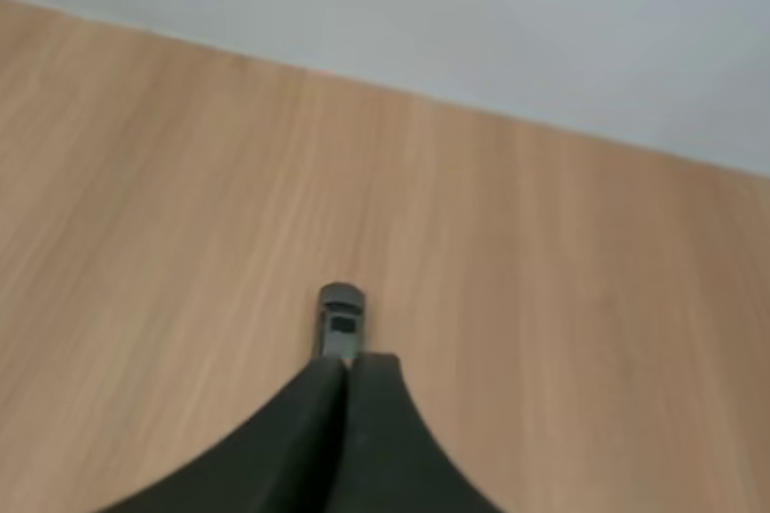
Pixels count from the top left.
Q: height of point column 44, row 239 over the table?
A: Approximately 0.0 centimetres
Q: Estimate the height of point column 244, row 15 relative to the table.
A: Approximately 3.2 centimetres
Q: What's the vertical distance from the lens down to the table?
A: Approximately 34.3 centimetres
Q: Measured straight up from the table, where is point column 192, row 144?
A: Approximately 0.0 centimetres
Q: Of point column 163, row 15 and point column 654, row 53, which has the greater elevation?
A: Point column 654, row 53
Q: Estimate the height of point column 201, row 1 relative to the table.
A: Approximately 3.6 centimetres
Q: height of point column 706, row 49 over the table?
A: Approximately 9.7 centimetres
